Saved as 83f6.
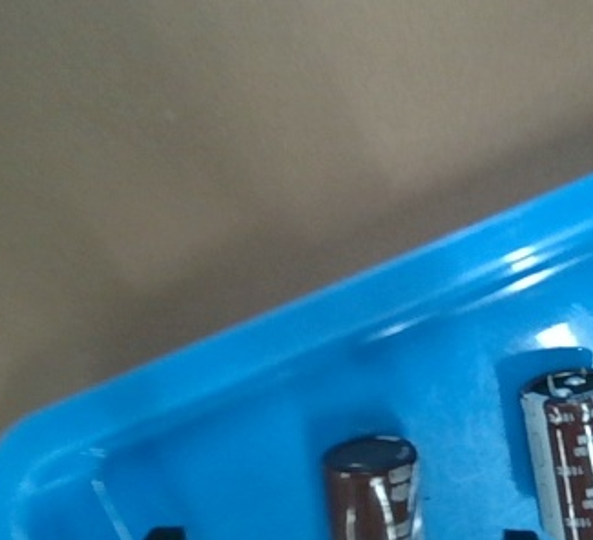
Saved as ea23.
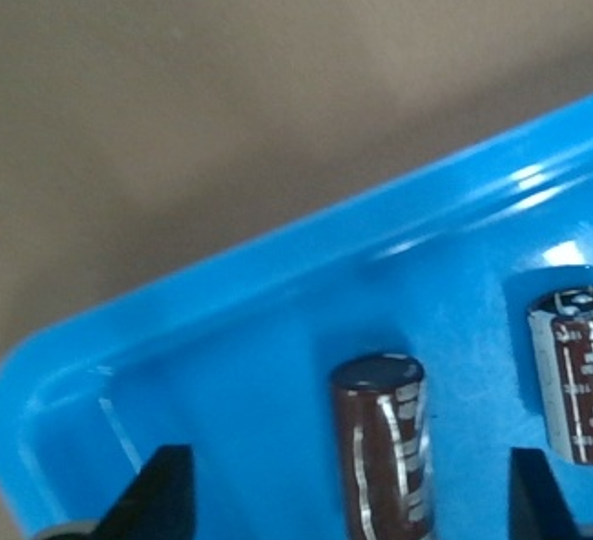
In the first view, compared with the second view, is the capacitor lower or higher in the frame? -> lower
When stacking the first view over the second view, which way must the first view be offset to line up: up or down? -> up
